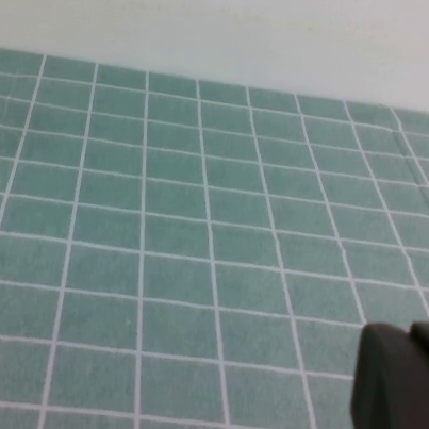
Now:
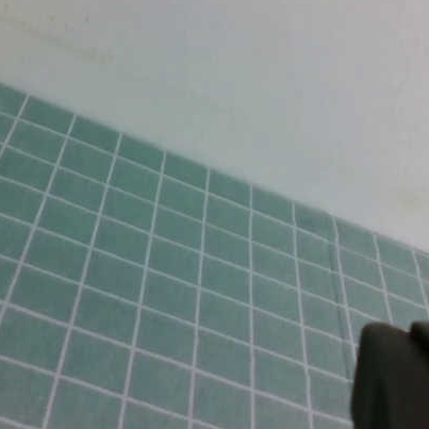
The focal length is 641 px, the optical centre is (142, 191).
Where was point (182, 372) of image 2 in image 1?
[271, 275]
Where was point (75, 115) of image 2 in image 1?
[96, 64]
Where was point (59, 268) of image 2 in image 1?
[116, 202]
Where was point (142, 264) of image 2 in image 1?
[201, 184]
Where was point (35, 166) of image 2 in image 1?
[68, 116]
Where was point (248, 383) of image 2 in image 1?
[345, 274]
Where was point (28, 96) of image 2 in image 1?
[45, 56]
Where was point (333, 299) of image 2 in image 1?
[413, 181]
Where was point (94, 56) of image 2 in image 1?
out of view
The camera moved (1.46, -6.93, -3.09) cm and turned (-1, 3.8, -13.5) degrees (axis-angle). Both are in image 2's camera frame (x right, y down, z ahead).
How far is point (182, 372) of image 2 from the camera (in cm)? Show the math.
Same point in image 1: (271, 275)
Lens distortion: small
Without the rotation = (271, 275) rotated by (1, -3.8, 13.5) degrees = (206, 285)
Parallax in y = 285 - 372 = -87 px
Pixels from centre = 285 - 191 = 94 px
Depth = (focal length * move down - pixels from centre * move ahead) / parallax = (641 * (-6.93) - 94 * (-3.09)) / (-87) = (-4442.13 - (-290.46)) / (-87) = -4151.67 / (-87) = 47.7 cm
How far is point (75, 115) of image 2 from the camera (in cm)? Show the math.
Same point in image 1: (96, 64)
Lens distortion: small
Without the rotation = (96, 64) rotated by (1, -3.8, 13.5) degrees = (86, 39)
Parallax in y = 39 - 115 = -76 px
Pixels from centre = 39 - 191 = -152 px
Depth = (focal length * move down - pixels from centre * move ahead) / parallax = (641 * (-6.93) - (-152) * (-3.09)) / (-76) = (-4442.13 - 469.68) / (-76) = -4911.81 / (-76) = 64.6 cm
